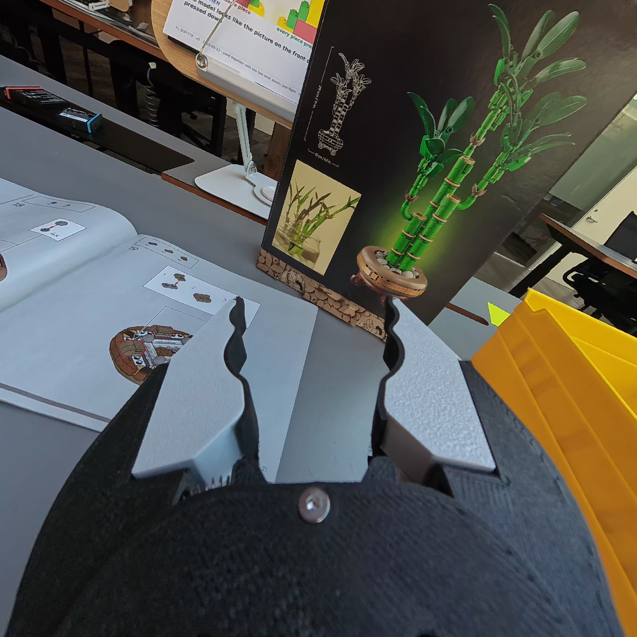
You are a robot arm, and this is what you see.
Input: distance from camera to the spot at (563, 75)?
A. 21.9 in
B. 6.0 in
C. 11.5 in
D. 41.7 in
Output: B
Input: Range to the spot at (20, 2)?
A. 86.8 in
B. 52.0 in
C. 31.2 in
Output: B
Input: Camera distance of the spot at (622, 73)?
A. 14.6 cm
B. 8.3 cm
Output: A
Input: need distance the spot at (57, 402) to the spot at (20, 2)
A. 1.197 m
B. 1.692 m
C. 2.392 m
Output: C
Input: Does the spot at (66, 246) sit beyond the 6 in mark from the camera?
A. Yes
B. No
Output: A
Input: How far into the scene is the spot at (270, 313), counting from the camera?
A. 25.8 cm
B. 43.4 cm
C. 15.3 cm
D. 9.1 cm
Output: A
